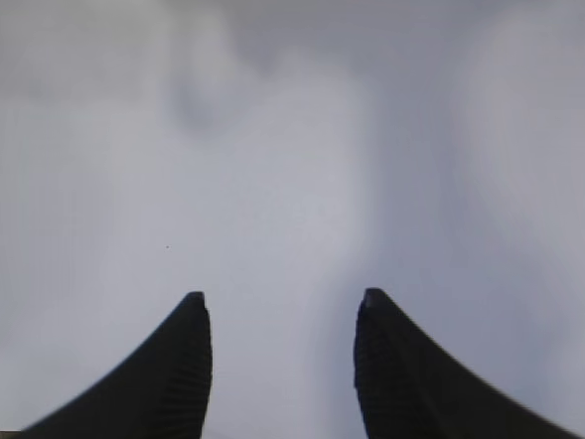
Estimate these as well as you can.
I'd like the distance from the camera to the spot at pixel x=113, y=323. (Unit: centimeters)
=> Depth: 30.2 cm.
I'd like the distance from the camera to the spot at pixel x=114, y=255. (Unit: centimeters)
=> Depth: 28.5 cm.
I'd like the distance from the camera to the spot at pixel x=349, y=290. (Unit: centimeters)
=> Depth: 27.9 cm.
